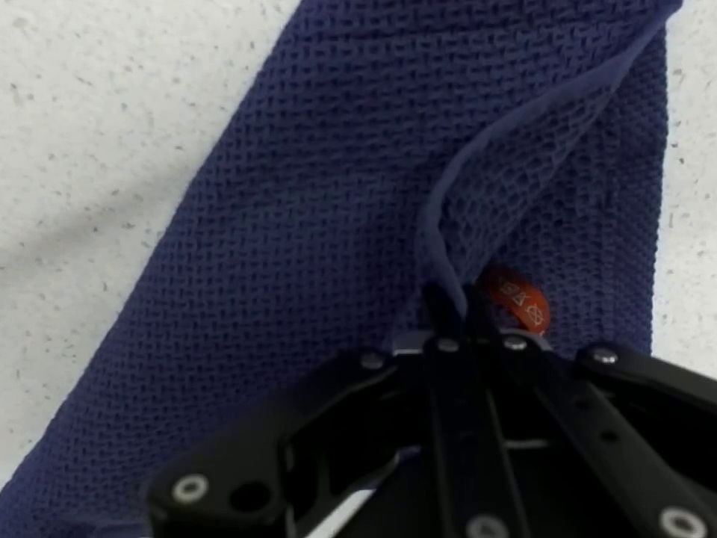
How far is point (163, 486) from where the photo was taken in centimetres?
8.5

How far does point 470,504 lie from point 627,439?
0.030 metres

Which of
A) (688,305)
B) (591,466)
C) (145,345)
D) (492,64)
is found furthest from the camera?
(688,305)

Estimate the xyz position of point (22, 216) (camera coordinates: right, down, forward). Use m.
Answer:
(-0.128, -0.020, 0.206)

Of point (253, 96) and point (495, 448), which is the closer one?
point (495, 448)

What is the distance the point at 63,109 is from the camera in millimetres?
187

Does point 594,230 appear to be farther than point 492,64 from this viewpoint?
Yes

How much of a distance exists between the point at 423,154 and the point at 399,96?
0.020 meters

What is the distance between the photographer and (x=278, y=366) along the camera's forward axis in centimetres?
19.5

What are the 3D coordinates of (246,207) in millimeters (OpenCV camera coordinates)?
(-37, -20, 178)

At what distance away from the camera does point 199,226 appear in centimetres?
17.9

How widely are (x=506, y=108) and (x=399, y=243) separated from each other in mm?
55

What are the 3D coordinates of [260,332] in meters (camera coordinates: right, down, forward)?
(-0.034, 0.022, 0.190)

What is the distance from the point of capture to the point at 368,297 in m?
0.191

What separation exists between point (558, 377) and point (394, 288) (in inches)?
3.52

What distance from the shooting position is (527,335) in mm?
131

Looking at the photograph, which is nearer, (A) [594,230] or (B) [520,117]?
(B) [520,117]

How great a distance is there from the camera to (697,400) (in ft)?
0.341

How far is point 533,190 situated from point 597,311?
58 millimetres

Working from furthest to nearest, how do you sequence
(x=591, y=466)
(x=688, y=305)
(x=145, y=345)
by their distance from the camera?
(x=688, y=305) > (x=145, y=345) > (x=591, y=466)

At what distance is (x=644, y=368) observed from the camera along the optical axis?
4.48 inches

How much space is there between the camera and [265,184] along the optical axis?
0.176m

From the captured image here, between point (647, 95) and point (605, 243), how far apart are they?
0.052 meters
